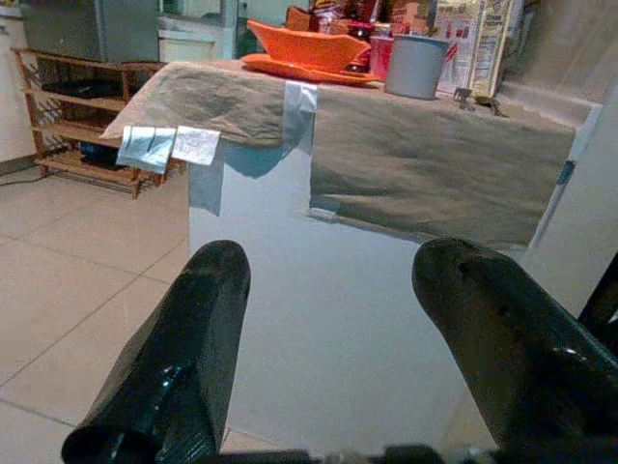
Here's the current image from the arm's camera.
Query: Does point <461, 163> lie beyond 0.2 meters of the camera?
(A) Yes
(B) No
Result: A
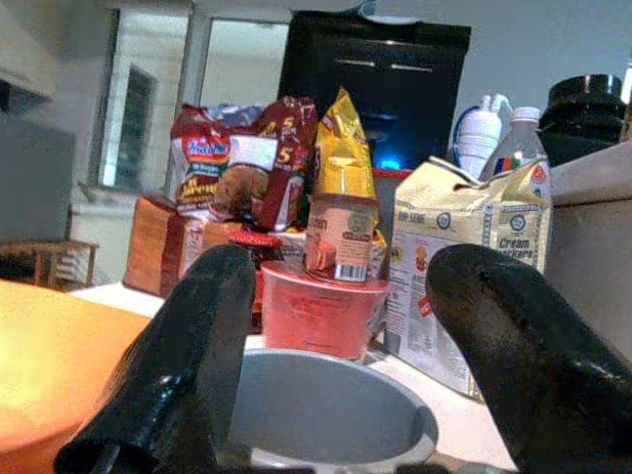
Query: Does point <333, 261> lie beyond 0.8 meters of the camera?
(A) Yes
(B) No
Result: B
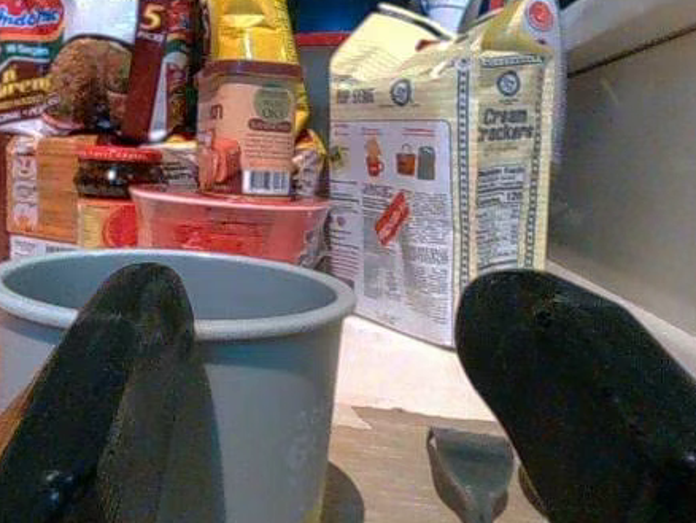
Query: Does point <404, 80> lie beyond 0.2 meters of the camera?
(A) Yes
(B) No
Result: A
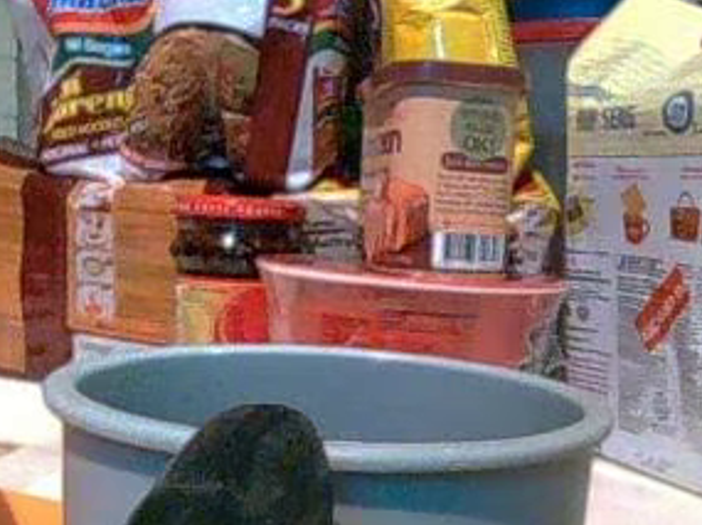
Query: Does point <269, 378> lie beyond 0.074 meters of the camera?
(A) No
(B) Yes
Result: B
